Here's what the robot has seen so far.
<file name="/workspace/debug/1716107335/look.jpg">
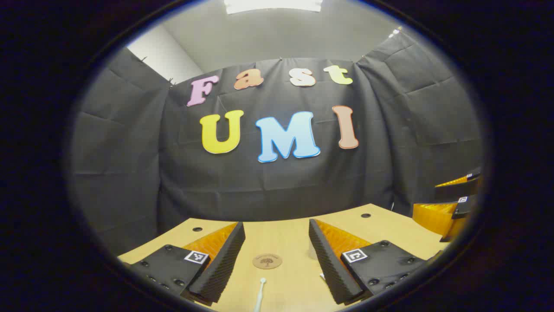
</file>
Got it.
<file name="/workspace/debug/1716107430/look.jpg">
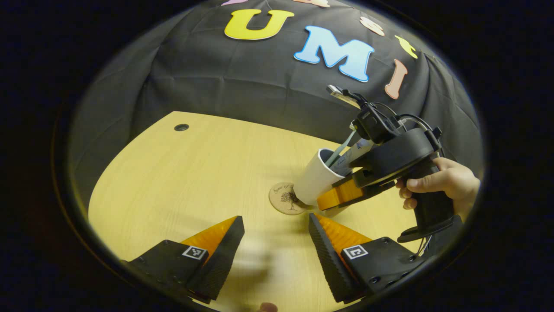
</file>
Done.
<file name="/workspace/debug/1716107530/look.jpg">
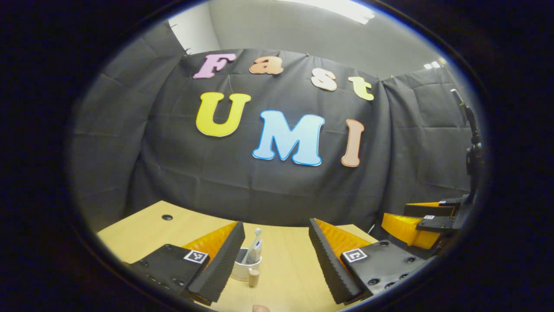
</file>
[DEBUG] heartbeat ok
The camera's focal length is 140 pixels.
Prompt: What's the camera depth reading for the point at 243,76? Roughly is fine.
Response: 78cm

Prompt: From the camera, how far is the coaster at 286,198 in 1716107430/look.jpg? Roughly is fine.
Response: 31cm

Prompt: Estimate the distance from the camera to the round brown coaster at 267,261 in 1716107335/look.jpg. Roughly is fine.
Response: 34cm

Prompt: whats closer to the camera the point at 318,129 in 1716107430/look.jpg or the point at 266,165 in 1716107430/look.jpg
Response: the point at 266,165 in 1716107430/look.jpg

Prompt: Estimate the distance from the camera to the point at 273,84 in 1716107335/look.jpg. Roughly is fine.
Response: 94cm

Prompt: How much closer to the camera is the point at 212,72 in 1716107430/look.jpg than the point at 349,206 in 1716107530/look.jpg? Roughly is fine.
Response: 26cm

